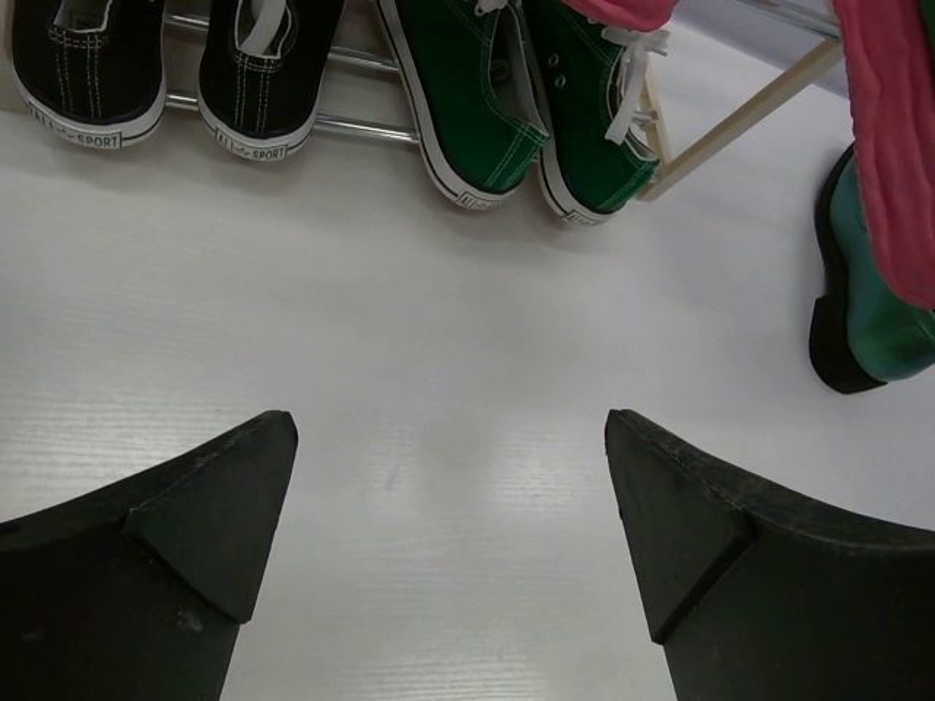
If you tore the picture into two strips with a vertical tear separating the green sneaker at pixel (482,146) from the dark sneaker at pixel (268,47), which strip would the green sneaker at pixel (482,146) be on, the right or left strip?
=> right
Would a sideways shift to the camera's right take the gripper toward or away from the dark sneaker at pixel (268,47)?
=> away from
